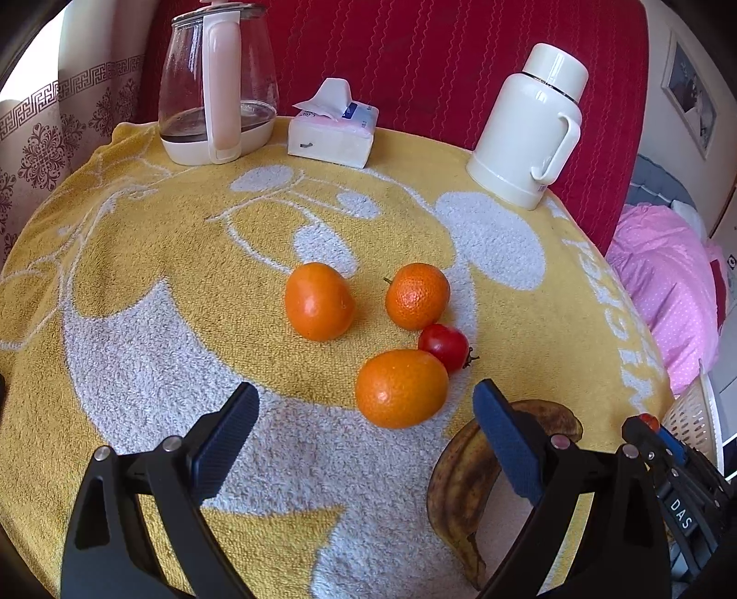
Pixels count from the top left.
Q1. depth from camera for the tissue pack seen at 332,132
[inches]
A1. 10.1 in

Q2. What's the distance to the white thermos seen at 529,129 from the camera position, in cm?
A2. 25.5 cm

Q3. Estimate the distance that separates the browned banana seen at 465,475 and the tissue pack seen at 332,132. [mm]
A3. 307 mm

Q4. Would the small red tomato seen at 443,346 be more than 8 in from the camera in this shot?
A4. No

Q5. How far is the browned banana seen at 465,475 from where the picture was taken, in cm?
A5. 10.1 cm

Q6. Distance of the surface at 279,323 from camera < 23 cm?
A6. Yes

